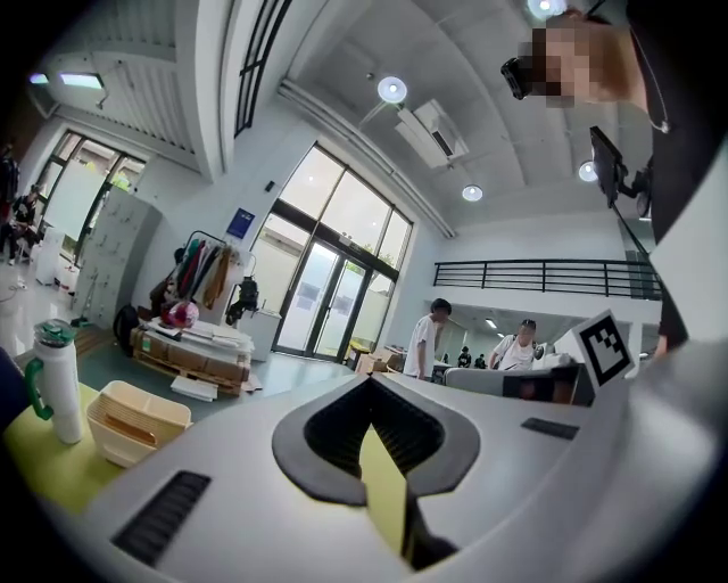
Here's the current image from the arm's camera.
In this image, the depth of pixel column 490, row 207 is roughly four hundred fifty-one centimetres.
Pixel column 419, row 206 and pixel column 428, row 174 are one hundred six centimetres apart.
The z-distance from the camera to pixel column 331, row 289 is three hundred sixty-seven centimetres.
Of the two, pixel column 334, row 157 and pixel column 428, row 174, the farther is pixel column 428, row 174.
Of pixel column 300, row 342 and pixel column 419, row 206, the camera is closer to pixel column 300, row 342.
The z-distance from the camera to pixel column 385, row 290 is four hundred sixty centimetres.
